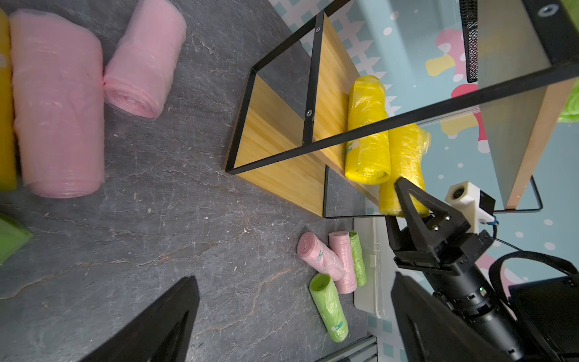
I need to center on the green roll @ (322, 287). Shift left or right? The lateral correction needed for the green roll @ (322, 287) is to the right.
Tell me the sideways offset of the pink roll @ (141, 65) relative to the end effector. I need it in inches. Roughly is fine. For the fingers to line up with the pink roll @ (141, 65), the hand should shift 6 in to the left.
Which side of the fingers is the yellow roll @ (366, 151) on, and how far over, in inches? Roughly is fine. Lining my fingers up with the yellow roll @ (366, 151) takes a sideways move of 3 in to the right.
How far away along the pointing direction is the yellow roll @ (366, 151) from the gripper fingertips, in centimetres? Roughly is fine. The gripper's remaining advance to be level with the yellow roll @ (366, 151) is 16 cm.
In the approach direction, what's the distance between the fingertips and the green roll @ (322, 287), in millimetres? For the fingertips to be even with the green roll @ (322, 287), the arm must advance 221 mm.
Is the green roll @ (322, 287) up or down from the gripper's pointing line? For pointing at the green roll @ (322, 287), the required vertical shift in gripper coordinates is down.
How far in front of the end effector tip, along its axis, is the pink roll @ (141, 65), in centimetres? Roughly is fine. Measured along the approach axis, the fingertips are short of the pink roll @ (141, 65) by 18 cm.
